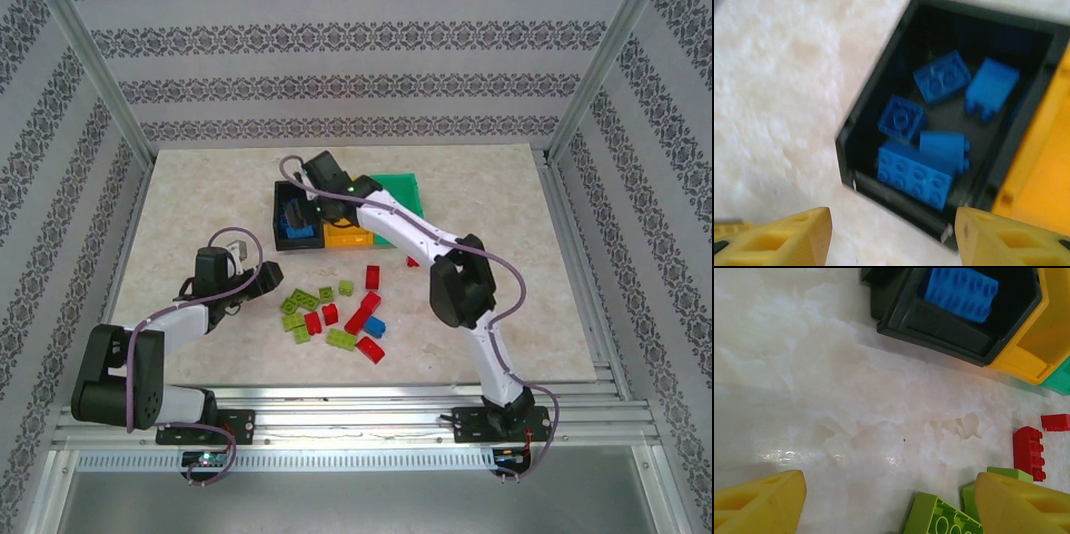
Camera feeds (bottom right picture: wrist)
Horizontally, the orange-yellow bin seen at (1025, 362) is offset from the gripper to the right.
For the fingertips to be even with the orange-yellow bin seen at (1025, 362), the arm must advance 156 mm.
